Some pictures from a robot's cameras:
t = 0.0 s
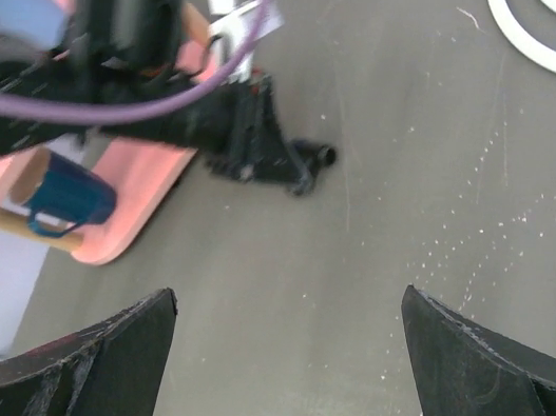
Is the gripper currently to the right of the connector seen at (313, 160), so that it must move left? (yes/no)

no

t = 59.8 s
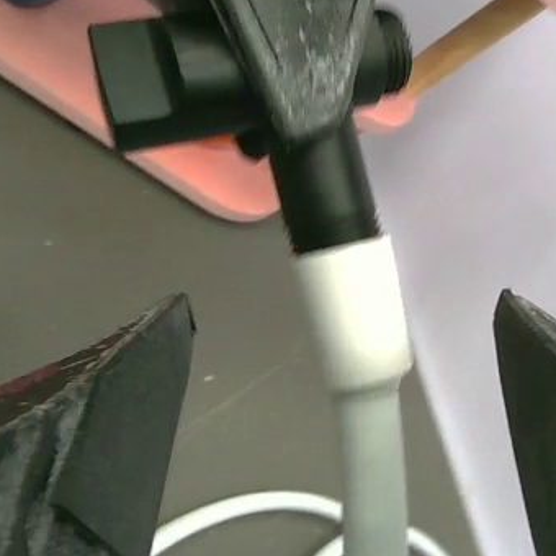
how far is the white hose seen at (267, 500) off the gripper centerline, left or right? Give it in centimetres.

left 6.8 centimeters

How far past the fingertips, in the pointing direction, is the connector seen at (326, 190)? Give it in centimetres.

0.9 centimeters

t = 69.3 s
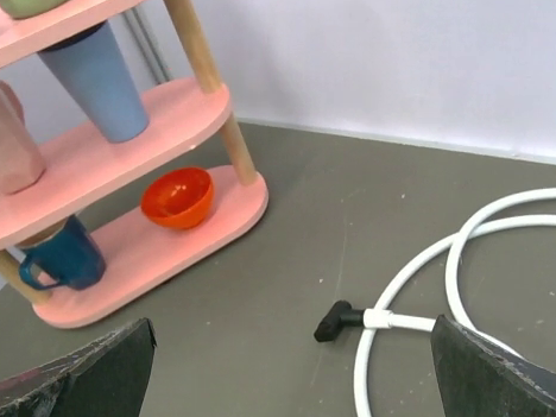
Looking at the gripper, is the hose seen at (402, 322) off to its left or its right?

right

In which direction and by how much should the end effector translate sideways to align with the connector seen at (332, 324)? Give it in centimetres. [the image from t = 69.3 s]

right 3.5 centimeters

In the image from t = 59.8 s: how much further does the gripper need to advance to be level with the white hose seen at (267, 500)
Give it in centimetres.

7.2 centimeters

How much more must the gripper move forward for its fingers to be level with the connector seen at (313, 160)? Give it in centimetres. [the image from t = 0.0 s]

26.8 centimeters

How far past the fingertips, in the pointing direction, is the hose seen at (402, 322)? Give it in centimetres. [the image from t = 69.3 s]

21.2 centimeters

